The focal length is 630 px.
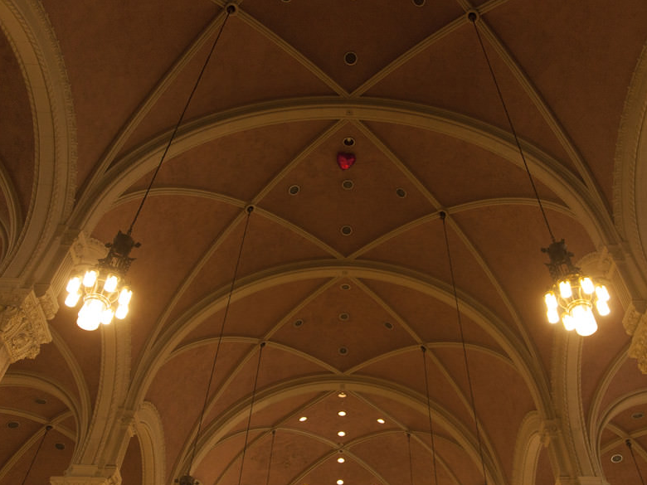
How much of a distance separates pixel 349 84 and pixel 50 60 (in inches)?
195

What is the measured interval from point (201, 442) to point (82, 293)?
10339 millimetres

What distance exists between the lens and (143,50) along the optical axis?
10157 mm

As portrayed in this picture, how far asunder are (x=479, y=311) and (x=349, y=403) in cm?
633

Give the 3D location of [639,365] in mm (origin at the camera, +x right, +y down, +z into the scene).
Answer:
(4318, 1675, 8421)

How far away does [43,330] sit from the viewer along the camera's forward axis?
27.8ft

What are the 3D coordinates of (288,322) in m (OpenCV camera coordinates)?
(-0.90, 2.05, 16.27)

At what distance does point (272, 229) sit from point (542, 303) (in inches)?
235

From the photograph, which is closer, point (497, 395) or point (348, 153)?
point (348, 153)

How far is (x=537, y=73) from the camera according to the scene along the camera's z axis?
1018cm

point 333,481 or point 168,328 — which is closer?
point 168,328

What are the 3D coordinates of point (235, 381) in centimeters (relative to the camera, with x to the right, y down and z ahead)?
(-233, 369, 1684)

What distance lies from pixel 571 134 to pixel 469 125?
1.80 metres

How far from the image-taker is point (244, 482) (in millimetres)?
19900

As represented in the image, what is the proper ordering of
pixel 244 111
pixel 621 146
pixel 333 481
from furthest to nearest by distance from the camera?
pixel 333 481 → pixel 244 111 → pixel 621 146

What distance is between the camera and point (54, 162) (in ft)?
31.4

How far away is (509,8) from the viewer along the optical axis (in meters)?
9.75

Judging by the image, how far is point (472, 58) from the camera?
10.5 meters

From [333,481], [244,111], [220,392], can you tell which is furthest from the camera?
[333,481]

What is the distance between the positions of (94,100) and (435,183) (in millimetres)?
6526

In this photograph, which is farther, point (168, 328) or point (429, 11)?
point (168, 328)

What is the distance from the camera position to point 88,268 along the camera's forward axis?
7.63m

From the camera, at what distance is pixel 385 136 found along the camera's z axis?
12.2 m
